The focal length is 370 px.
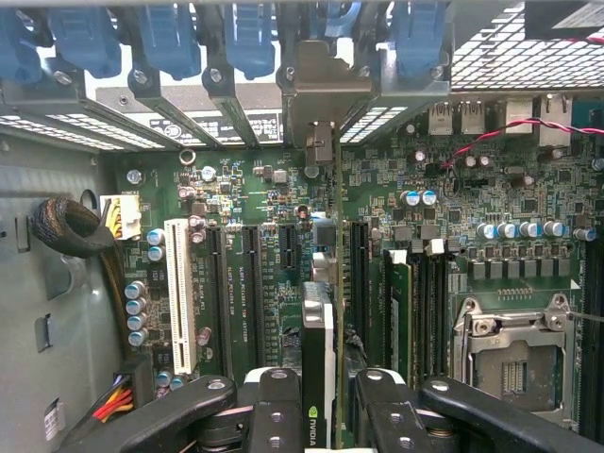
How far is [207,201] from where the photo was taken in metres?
0.21

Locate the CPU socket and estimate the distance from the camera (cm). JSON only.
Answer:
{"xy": [513, 363], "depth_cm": 22.4}

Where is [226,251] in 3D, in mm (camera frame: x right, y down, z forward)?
(-43, 12, 214)

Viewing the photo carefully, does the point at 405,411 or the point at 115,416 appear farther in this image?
the point at 115,416

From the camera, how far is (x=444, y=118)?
197mm

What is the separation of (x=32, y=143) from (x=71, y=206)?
0.03 m

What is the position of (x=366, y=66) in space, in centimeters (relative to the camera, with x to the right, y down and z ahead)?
(1.8, -4.5, 10.2)

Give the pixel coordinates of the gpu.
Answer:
[318, 344]

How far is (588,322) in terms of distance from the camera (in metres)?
0.23

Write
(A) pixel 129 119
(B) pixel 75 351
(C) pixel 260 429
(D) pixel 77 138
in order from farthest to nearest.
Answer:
(B) pixel 75 351 → (D) pixel 77 138 → (A) pixel 129 119 → (C) pixel 260 429

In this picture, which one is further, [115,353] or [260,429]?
[115,353]

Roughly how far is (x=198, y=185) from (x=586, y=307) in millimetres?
244

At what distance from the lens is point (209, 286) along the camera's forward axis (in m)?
0.21

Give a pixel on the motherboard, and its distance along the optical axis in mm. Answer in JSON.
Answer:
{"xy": [236, 188], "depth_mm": 211}

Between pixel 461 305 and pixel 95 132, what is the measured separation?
0.691 feet

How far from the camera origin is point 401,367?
0.688 feet

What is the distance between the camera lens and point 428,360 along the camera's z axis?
0.22 metres

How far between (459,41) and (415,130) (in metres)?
0.09

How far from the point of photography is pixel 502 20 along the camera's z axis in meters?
0.10

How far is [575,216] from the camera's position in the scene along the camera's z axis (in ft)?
0.72
